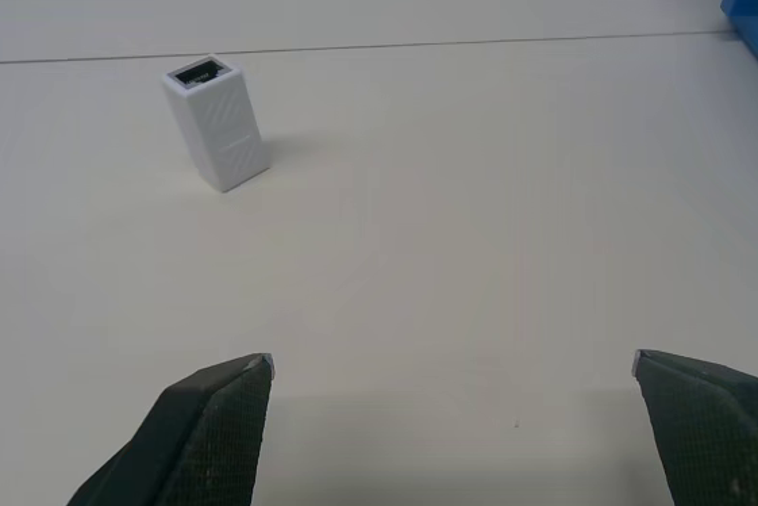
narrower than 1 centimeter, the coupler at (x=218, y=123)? no
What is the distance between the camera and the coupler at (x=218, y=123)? Its depth is about 0.167 meters.
